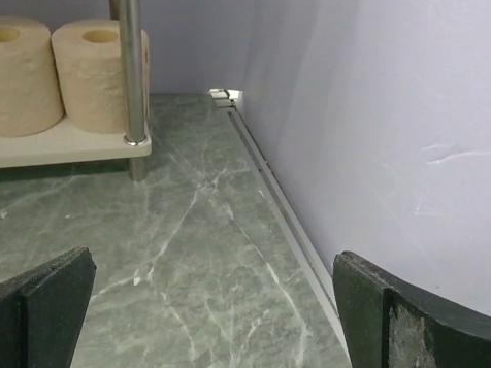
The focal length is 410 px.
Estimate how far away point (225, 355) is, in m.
0.41
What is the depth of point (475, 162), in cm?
32.0
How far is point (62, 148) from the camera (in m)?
0.50
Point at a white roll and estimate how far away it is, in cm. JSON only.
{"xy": [87, 45], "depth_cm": 47.2}
